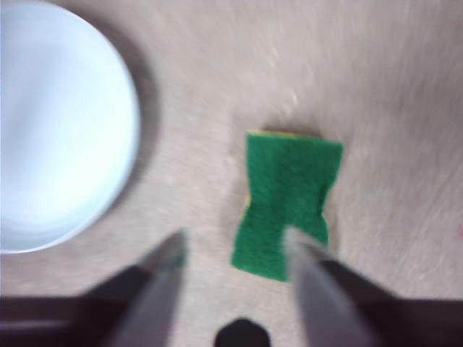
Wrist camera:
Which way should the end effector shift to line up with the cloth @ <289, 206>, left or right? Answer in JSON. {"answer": "right"}
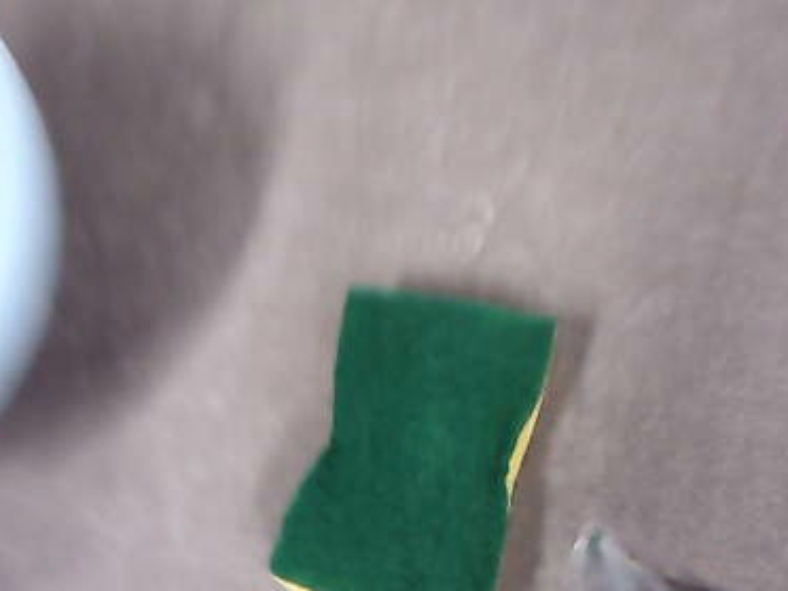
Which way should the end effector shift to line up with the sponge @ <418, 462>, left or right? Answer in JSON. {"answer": "right"}
